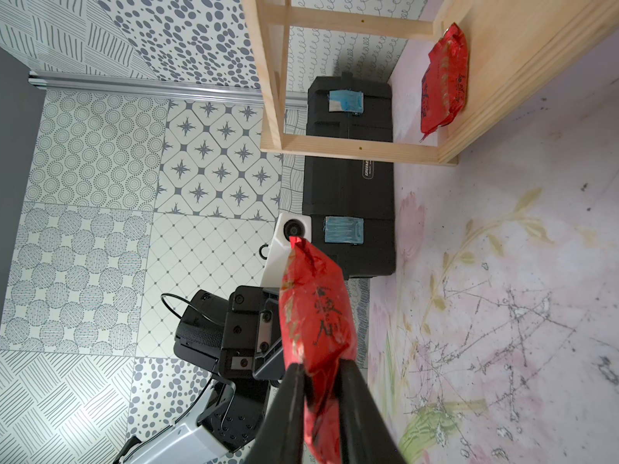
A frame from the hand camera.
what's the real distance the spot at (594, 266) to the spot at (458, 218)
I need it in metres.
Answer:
It's about 0.145 metres.
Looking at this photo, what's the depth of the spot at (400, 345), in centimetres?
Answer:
The spot at (400, 345) sits about 44.6 centimetres away.
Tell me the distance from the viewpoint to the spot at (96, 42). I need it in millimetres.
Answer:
Maybe 605 millimetres.
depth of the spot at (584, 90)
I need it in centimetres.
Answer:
15.8 centimetres.
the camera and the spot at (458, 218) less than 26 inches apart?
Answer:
Yes.
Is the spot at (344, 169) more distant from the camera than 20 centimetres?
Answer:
Yes.
